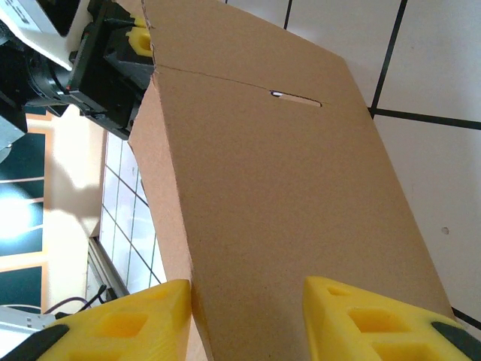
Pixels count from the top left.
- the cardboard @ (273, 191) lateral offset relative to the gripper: 1.1 centimetres right
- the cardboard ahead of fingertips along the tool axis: 3.8 centimetres
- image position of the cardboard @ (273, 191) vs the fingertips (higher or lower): higher
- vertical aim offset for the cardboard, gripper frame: 1.6 centimetres up
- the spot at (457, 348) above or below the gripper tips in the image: below
